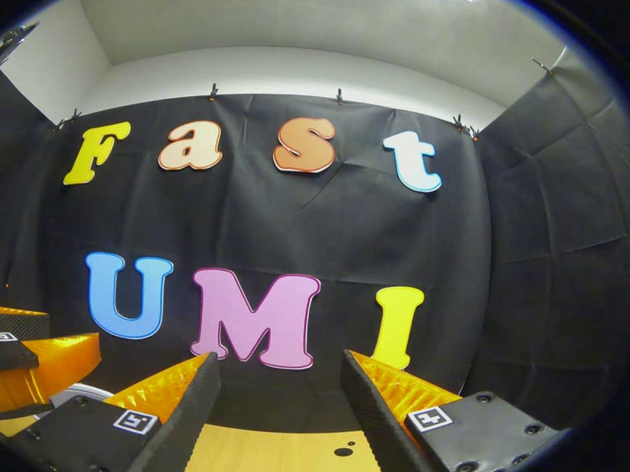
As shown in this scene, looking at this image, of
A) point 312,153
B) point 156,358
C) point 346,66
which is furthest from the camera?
point 346,66

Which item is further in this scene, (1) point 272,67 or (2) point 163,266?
(1) point 272,67

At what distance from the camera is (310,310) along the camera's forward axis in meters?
0.58

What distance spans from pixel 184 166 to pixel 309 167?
1.173 ft

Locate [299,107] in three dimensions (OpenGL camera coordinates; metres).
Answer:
(-0.033, 0.493, -0.768)

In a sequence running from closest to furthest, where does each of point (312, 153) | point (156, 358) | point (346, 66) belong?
point (156, 358) → point (312, 153) → point (346, 66)

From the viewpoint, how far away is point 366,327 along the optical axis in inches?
23.32

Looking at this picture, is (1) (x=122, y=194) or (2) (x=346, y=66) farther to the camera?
(2) (x=346, y=66)

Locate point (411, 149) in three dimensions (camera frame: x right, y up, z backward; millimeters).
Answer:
(332, 329, -779)

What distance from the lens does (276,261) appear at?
599mm

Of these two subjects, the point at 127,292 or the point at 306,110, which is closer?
the point at 127,292

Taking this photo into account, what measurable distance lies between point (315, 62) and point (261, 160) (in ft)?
2.60

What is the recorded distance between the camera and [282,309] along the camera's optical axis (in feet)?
1.85

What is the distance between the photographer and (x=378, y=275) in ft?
2.09

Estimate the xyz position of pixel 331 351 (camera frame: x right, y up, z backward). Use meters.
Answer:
(0.050, -0.313, -0.561)

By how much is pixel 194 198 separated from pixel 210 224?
0.347 feet

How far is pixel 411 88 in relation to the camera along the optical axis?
1.01 metres

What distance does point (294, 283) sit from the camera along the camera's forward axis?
0.59 meters

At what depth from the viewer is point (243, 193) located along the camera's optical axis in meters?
0.63

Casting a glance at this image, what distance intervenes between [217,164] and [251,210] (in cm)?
19.7

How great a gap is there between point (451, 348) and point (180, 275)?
2.617 feet

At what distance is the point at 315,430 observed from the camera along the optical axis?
492 millimetres

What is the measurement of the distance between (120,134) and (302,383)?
3.504 ft
